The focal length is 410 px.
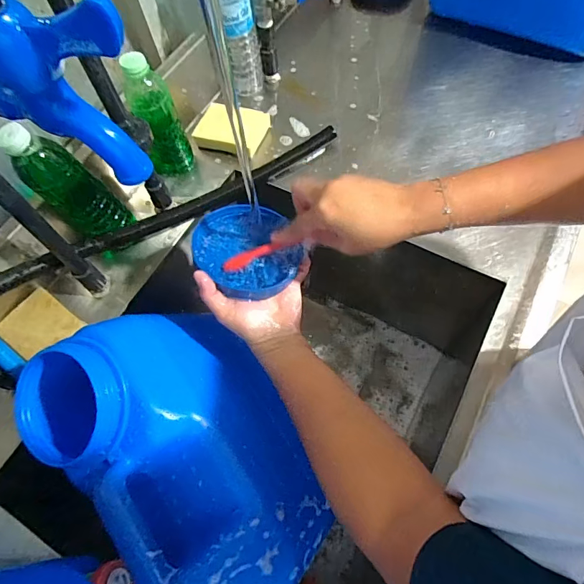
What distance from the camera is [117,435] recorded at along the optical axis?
38.1 centimetres

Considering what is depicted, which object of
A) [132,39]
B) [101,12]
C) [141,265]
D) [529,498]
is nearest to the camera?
[101,12]

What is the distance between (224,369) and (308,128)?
0.420 m

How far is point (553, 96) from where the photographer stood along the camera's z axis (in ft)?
2.172

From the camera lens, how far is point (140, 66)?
19.63 inches

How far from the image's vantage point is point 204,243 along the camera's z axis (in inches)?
18.33

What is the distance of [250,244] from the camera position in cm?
47.3

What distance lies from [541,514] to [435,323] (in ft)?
2.002

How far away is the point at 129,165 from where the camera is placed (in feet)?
0.684

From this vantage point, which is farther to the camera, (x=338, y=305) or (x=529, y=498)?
(x=338, y=305)

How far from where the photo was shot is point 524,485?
0.217m

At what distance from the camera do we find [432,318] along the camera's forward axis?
78.8 centimetres

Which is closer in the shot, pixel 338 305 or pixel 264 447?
pixel 264 447

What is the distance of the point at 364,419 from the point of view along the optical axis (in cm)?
36.4

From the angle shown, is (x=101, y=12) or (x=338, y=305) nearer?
(x=101, y=12)

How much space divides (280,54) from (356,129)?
21.1 cm

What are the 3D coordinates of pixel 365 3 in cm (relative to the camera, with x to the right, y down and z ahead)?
(14.4, -56.7, 80.4)

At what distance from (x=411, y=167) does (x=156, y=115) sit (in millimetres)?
370

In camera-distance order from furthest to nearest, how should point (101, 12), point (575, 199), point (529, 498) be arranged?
point (575, 199) → point (529, 498) → point (101, 12)

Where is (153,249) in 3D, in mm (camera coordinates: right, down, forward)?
(-203, -63, 601)

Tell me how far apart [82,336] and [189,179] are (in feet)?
1.070

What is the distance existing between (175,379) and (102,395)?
0.067 meters

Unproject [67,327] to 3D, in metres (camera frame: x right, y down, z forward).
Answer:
(-0.279, 0.044, 0.507)
